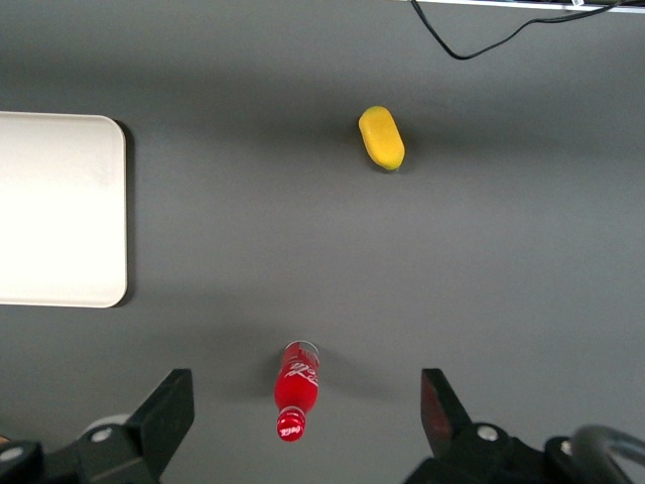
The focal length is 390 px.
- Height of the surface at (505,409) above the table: 0.0 inches
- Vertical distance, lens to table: 21.8 inches
